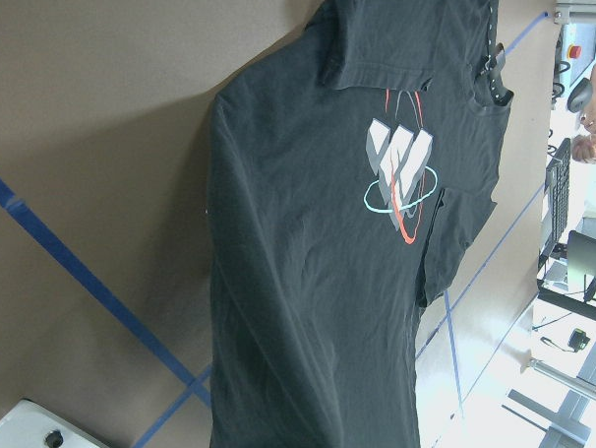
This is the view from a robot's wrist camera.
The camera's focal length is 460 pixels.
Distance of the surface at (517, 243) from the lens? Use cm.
100.4 centimetres
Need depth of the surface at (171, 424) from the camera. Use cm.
42.4 centimetres
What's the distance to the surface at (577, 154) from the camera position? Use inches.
56.0 inches
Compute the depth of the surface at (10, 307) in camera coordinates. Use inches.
11.4 inches
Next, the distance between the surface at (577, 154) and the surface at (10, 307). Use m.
1.572 metres
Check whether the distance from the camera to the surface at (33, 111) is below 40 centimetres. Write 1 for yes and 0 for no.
1
